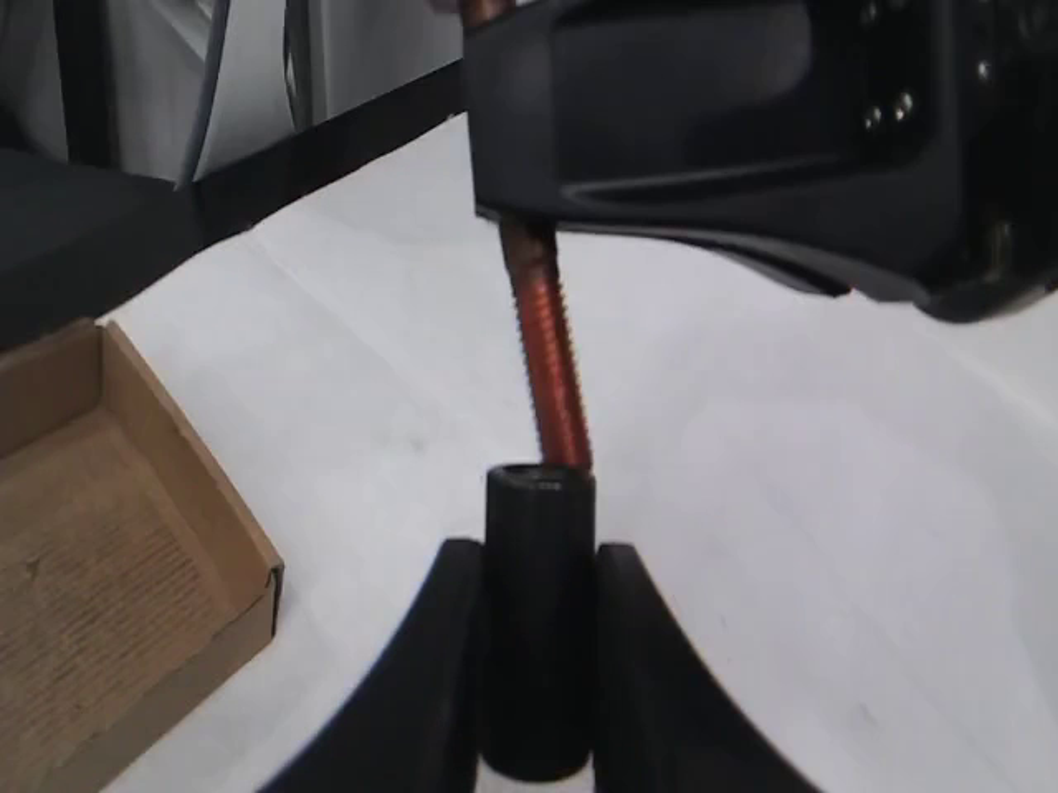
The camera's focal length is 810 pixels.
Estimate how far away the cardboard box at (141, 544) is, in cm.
28.0
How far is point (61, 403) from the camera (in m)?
0.330
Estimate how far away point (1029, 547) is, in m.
0.404
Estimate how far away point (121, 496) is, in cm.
32.0
